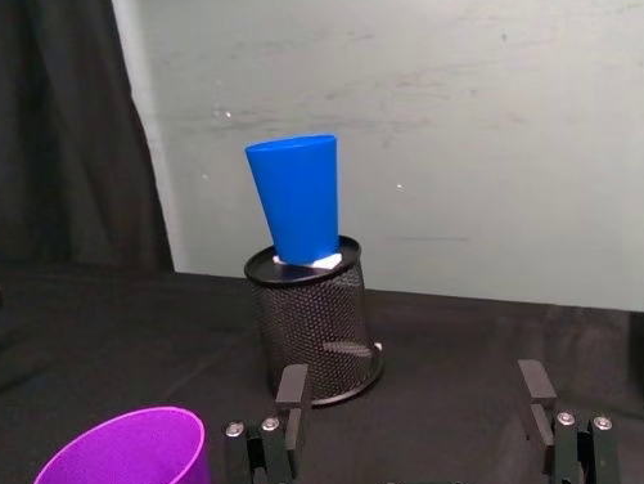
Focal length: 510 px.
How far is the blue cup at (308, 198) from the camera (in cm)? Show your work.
Physical span ≈ 5.2 cm
Edge pixels: (262, 206), (338, 194)
Apparent span = sqrt((338 - 262)^2 + (206 - 194)^2) = 77 px
Depth = focal length * physical span / apparent span = 510 * 5.2 / 77 = 34.4 cm
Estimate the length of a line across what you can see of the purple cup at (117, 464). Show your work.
Physical span ≈ 6.7 cm
Edge pixels: (45, 464), (208, 464)
Apparent span = 208 - 45 = 163 px
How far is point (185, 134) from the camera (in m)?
0.976
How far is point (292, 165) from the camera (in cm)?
32.0
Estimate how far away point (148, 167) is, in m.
0.978
